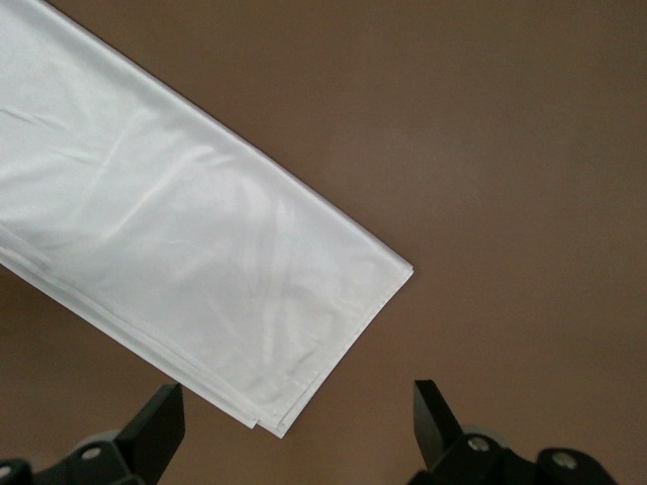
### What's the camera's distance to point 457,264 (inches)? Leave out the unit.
22.4

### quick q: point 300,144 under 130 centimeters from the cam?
yes

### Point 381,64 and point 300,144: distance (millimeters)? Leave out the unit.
157

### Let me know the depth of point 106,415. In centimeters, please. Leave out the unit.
60.9

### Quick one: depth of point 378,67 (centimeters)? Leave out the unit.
53.7

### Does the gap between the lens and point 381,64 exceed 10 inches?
yes

